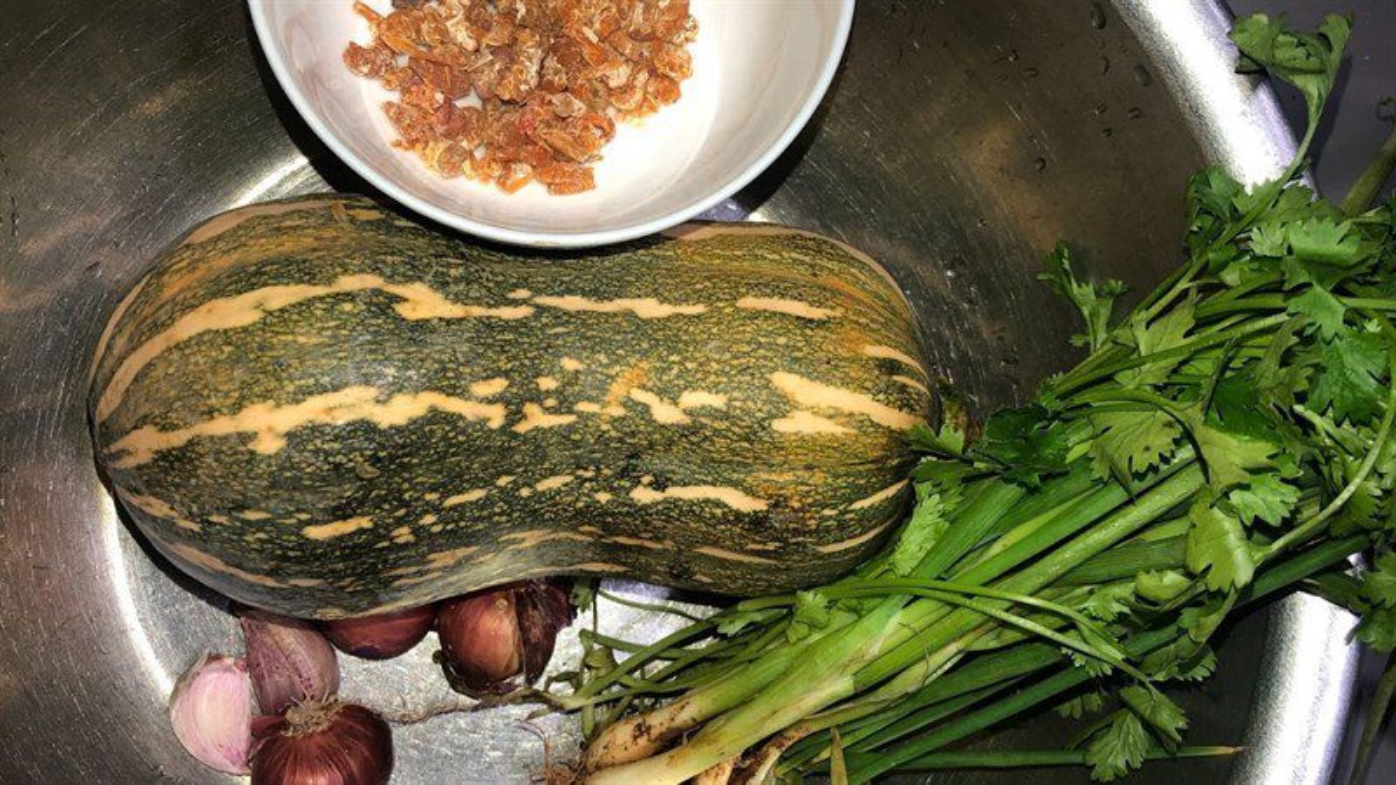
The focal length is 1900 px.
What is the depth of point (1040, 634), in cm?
50.1
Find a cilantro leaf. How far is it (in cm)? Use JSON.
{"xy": [1293, 53], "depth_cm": 50.0}
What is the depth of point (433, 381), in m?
0.487
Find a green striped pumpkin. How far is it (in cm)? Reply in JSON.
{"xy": [503, 412], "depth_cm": 49.6}
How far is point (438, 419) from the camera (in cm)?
48.8
